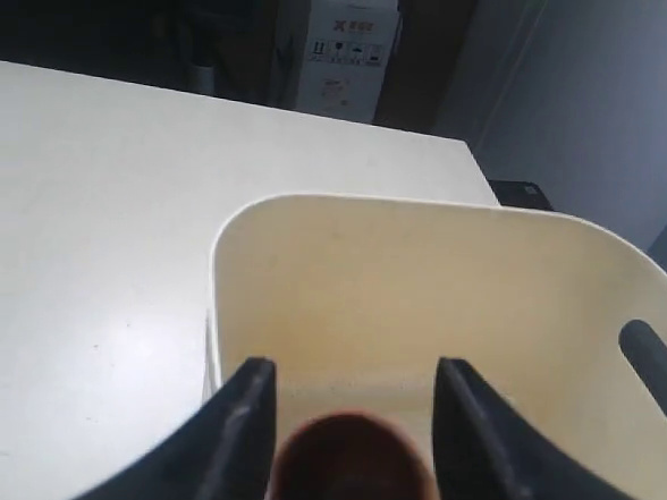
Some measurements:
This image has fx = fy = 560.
Prompt: Should the arm shift up or down, in the image from its camera, to be aimed at the point near 355,475?
Response: down

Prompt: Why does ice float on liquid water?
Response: Ice floats because it is less dense than liquid water.

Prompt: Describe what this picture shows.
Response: Two dark gripper fingers are on either side of a blurry reddish-brown rounded object, with a cream-coloured open container behind it and a printed box in the dim background.

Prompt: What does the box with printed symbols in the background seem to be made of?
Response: Cardboard

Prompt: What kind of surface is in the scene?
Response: It is a plain, flat white tabletop.

Prompt: Is the point near 355,475 beyond where the jaws end up after a 3.8 in advance along their pointing direction?
Response: yes

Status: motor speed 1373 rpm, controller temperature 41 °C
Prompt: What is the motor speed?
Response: 1373 rpm

